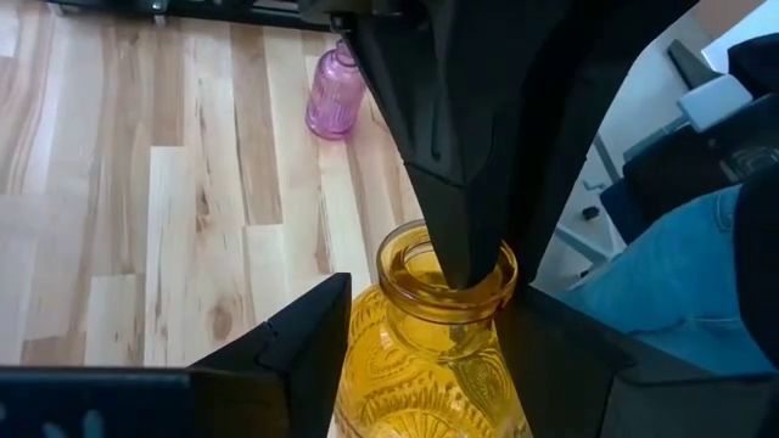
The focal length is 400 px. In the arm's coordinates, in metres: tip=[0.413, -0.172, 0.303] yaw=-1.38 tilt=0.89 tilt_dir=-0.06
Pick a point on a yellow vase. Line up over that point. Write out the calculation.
Yellow vase: pixel (426, 387)
Spot straight below the gripper: (428, 291)
Error right in the image ≈ 0.001 m
Error up in the image ≈ -0.025 m
Image right, in the arm's axes = (cos(yaw), sin(yaw)) = (cos(-1.38), sin(-1.38)) = (0.190, -0.982)
Image up, in the arm's axes = (-sin(yaw), cos(yaw)) = (0.982, 0.190)
Move = error right × image right + error up × image up = 0.001 × (0.190, -0.982) + (-0.025) × (0.982, 0.190) = (-0.024, -0.006) m
Target = tip + move = (0.413, -0.172) + (-0.024, -0.006) = (0.389, -0.178) m
Length of the move = √((-0.024)² + (-0.006)²) = 0.025 m
Lined up already (within 0.02 m)? 0.025 ≥ 0.02, so no
